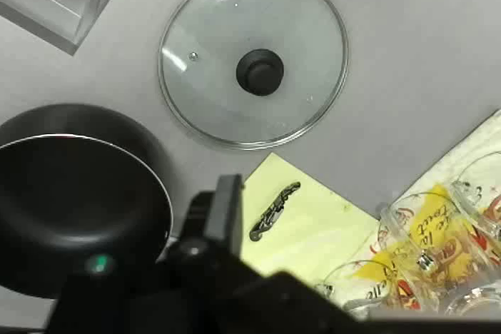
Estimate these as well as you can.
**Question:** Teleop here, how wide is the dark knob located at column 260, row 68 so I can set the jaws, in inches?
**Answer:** 2.3 inches

